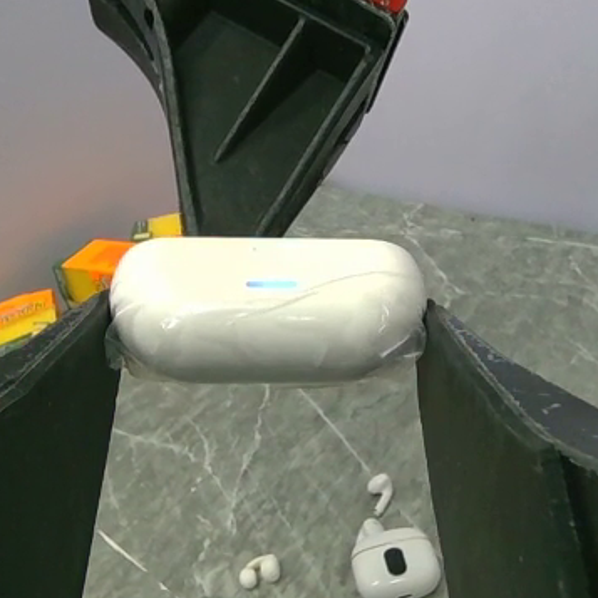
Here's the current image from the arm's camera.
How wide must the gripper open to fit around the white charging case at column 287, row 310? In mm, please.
~29 mm
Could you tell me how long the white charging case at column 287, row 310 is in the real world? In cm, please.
~6.3 cm
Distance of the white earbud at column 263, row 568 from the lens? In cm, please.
~43.5 cm
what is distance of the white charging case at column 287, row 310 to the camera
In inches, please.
~4.9 in
